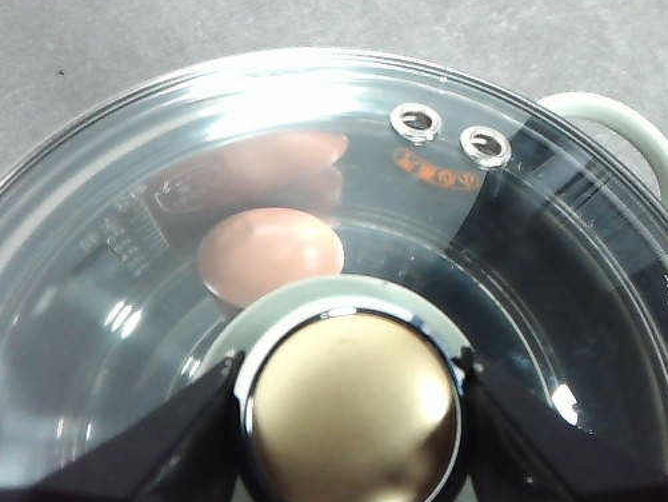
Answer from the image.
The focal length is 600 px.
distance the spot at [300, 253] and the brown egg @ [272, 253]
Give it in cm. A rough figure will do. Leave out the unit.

1

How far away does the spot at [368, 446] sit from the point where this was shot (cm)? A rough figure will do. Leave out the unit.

11

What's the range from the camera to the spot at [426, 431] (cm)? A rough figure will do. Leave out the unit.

11

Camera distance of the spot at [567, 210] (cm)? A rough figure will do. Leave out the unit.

20

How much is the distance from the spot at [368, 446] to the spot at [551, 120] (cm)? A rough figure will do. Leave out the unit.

14

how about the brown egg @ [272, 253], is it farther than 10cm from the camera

yes

